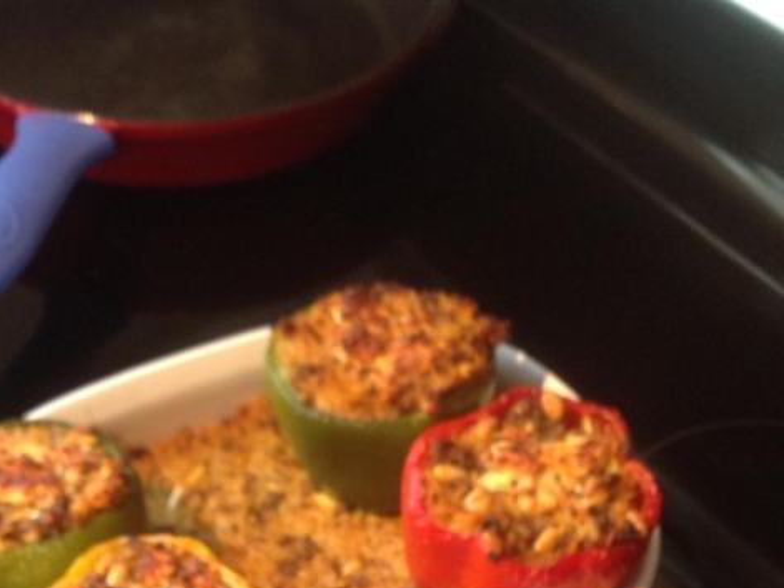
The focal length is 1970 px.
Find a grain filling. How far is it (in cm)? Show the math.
Pixel: (385, 350)
Opposite edges: (277, 358), (505, 338)
Apparent size = √((505 − 277)² + (358 − 338)²) = 229 px
Physical size ≈ 8.6 cm
Distance = focal length × physical size / apparent size = 1970 × 8.6 / 229 = 74.0 cm
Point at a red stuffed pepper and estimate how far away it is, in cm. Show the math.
Pixel: (526, 508)
Opposite edges: (406, 542), (653, 478)
Apparent size = √((653 − 406)² + (542 − 478)²) = 255 px
Physical size ≈ 8.9 cm
Distance = focal length × physical size / apparent size = 1970 × 8.9 / 255 = 68.8 cm
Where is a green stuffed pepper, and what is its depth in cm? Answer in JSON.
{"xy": [14, 513], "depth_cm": 68.1}
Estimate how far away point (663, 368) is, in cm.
84.5
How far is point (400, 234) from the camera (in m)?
0.90
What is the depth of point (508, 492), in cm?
69.0
